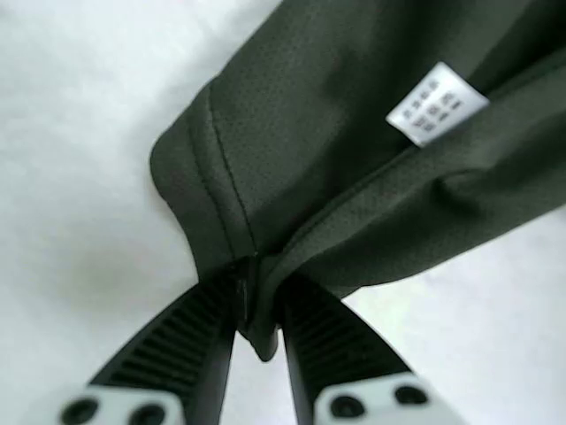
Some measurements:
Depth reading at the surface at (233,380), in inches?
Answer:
It's about 5.7 inches away.
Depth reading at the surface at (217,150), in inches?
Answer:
It's about 4.0 inches away.
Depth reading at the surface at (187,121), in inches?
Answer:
It's about 4.1 inches away.
